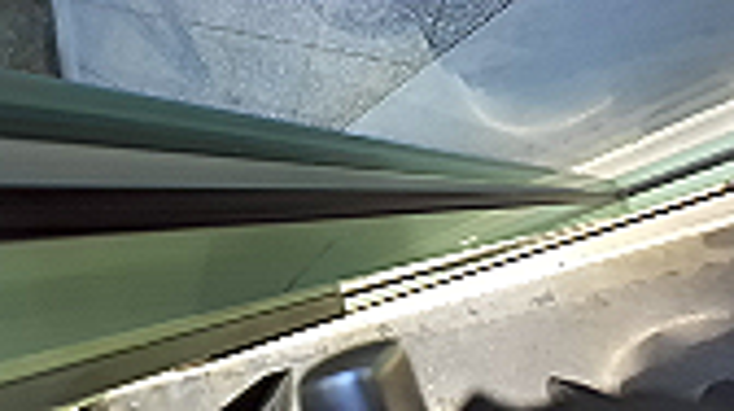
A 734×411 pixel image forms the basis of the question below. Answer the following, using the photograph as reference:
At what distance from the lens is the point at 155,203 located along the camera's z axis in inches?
5.71

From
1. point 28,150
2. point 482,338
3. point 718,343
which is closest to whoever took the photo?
point 28,150

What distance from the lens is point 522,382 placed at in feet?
3.423

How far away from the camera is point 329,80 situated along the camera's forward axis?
1137mm

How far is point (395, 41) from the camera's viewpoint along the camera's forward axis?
99.8 cm

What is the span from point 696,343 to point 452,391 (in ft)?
2.089

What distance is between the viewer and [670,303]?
82.7cm

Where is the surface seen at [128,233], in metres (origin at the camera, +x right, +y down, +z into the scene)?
(-0.086, 0.010, 0.143)

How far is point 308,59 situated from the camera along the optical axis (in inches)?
44.50

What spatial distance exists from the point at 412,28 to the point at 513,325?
2.666ft

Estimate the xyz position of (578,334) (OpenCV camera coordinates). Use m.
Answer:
(0.510, 0.310, 0.946)

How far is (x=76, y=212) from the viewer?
0.125 metres

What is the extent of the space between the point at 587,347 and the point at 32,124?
42.78 inches

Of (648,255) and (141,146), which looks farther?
(648,255)

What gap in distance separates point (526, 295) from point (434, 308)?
296mm

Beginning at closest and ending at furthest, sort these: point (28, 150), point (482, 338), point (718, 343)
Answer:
point (28, 150)
point (718, 343)
point (482, 338)

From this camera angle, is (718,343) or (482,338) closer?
(718,343)

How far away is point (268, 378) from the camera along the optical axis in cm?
14.4

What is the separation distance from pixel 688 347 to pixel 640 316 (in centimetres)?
9.5

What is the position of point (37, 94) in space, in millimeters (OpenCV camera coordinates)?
(-107, -36, 128)

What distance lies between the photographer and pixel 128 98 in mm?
151

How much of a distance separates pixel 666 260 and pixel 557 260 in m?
0.216
